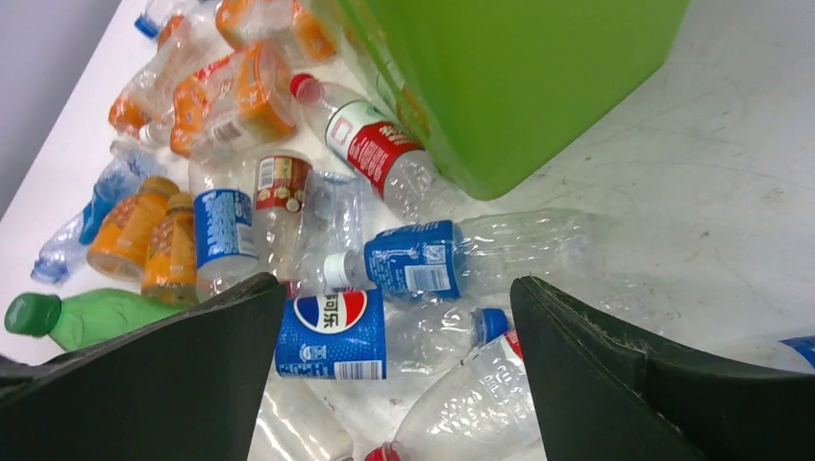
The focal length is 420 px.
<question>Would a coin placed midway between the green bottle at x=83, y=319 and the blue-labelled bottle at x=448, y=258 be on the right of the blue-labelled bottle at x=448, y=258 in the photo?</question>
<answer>no</answer>
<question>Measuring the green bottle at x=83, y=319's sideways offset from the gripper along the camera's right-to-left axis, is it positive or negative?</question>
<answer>positive</answer>
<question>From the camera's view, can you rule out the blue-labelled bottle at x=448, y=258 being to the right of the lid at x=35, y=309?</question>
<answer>no</answer>
